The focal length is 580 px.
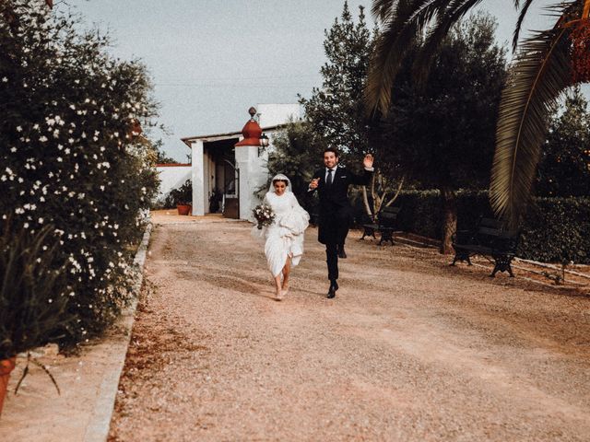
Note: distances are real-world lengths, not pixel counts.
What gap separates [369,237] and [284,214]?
1058 centimetres

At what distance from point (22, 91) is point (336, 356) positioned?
3584 millimetres

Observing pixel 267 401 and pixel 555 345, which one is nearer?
pixel 267 401

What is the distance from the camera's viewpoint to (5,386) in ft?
11.0

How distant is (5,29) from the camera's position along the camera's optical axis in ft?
15.4

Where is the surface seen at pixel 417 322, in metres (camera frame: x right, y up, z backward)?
(1.46, -1.22, -6.93)

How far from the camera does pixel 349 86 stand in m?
20.1

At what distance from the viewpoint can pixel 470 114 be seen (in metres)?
12.0

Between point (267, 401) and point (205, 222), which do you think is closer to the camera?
point (267, 401)

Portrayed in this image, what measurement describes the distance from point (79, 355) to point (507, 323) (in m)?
4.82

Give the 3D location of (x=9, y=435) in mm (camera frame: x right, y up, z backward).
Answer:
(-1702, -1278, -3457)

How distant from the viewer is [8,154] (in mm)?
4730

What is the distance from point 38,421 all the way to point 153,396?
34.6 inches

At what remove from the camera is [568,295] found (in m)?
8.98

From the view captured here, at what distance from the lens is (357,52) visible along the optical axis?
65.6 feet

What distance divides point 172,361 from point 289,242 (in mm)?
3370

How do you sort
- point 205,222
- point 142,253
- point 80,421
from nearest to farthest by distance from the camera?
point 80,421 < point 142,253 < point 205,222

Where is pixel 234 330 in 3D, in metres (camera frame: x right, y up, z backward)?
(-0.67, -1.21, -6.40)

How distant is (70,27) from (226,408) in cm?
350

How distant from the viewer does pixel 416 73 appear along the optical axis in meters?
10.2

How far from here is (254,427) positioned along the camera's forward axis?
383cm

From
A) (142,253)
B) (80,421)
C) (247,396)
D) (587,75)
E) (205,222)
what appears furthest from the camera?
(205,222)

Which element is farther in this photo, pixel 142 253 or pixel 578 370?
pixel 142 253
